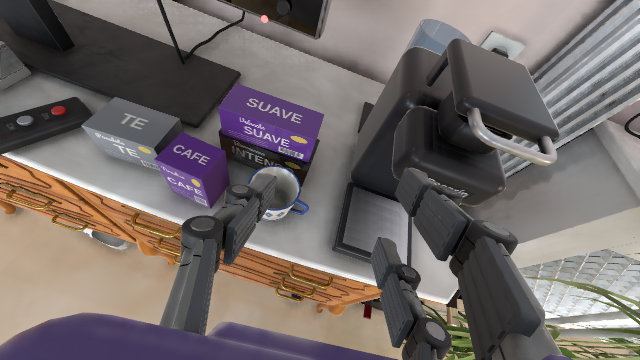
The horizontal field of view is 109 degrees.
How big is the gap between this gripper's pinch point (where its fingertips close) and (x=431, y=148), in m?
0.12

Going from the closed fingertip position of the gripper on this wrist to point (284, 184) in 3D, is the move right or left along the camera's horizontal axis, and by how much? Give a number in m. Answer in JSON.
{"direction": "left", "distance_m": 0.059}

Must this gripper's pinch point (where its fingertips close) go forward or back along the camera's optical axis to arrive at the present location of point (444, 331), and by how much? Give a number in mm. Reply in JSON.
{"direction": "back", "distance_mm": 41}

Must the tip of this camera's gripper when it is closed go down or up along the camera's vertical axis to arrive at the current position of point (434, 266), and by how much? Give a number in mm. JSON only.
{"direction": "down", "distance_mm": 117}

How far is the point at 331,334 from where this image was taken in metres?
0.97

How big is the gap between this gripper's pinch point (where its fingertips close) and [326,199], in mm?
244

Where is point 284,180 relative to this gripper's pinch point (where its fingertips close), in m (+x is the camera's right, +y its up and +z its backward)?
(-0.059, 0.021, -0.198)

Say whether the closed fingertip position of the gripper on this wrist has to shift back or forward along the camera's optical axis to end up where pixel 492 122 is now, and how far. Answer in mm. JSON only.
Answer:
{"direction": "forward", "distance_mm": 32}

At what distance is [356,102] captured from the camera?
0.55 meters

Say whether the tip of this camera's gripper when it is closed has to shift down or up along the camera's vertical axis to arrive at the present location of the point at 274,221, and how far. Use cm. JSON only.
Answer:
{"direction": "down", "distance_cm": 4.0}

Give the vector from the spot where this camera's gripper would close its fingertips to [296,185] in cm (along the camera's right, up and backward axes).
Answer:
(-3.9, 1.4, -18.0)

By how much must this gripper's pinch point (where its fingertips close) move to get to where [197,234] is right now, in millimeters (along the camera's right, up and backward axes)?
(-51, 2, 60)

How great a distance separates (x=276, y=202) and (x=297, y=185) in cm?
5.7

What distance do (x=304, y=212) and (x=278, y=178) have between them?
64mm

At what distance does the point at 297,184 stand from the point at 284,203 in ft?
0.18

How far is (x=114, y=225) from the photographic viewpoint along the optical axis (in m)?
0.60

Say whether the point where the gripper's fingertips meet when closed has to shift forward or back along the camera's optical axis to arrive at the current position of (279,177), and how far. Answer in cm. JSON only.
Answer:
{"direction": "forward", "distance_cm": 19.6}

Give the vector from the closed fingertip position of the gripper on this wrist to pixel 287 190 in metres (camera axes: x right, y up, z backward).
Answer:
(-0.055, 0.006, -0.206)

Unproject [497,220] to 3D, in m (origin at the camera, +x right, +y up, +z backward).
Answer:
(0.591, -0.135, -0.776)

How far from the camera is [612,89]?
469 mm
